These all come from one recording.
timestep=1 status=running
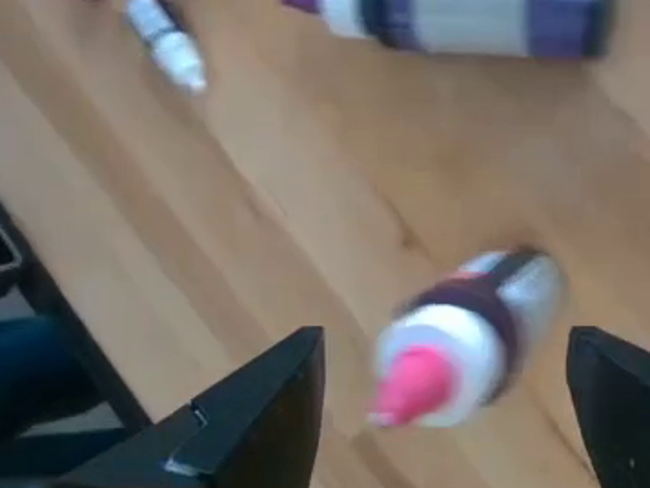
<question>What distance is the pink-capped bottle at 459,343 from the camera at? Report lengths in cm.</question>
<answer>13.2 cm</answer>
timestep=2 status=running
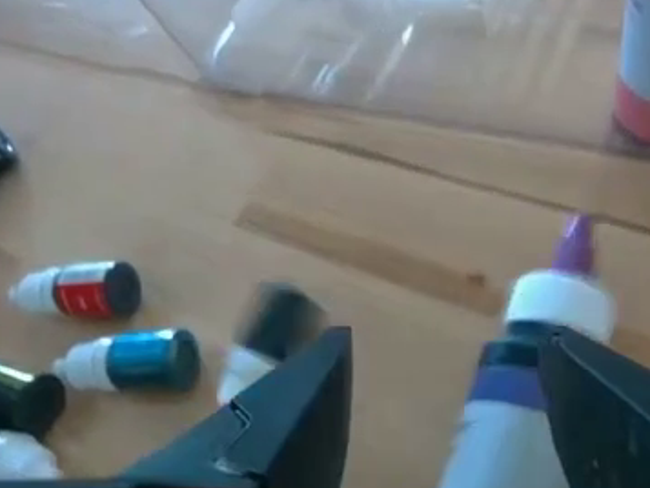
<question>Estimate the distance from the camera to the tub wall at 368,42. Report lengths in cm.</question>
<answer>26.1 cm</answer>
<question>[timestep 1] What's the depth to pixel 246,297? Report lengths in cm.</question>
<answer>28.5 cm</answer>
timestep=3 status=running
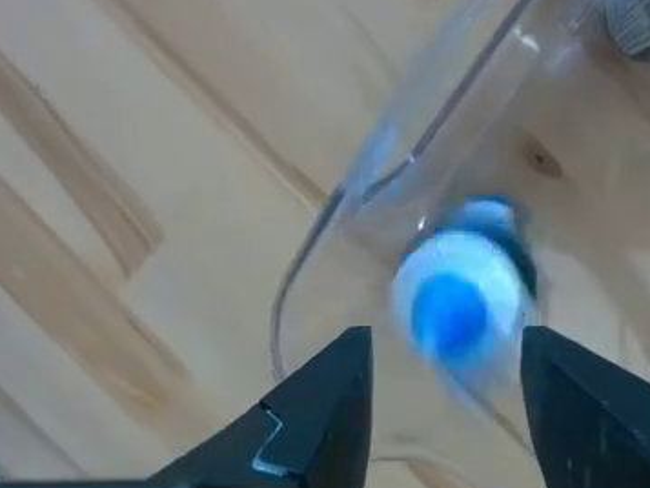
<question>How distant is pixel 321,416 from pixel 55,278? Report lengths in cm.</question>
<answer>25.2 cm</answer>
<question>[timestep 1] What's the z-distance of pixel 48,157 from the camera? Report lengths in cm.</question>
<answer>34.0 cm</answer>
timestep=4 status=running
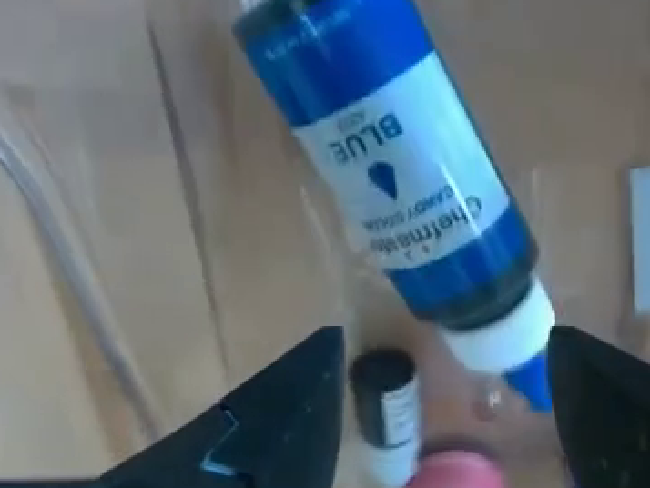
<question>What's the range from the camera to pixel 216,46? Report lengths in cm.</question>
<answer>15.0 cm</answer>
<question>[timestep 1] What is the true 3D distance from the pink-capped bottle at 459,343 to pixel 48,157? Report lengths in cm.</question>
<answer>28.2 cm</answer>
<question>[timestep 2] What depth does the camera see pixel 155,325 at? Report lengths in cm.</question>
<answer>22.0 cm</answer>
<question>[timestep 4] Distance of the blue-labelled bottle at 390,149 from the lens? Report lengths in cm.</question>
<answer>12.2 cm</answer>
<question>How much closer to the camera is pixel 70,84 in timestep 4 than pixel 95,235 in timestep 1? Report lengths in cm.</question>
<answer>17.1 cm</answer>
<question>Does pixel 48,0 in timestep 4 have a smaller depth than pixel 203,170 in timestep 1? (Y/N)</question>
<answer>Y</answer>
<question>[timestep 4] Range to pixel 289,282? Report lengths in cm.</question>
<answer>17.6 cm</answer>
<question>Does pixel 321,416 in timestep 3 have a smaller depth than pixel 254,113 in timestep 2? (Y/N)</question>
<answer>Y</answer>
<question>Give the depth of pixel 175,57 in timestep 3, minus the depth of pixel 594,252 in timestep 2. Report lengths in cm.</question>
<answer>7.0 cm</answer>
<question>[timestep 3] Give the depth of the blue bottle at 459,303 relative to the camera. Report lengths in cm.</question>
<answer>11.5 cm</answer>
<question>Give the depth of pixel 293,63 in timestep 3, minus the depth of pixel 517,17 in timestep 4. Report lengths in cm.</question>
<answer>9.4 cm</answer>
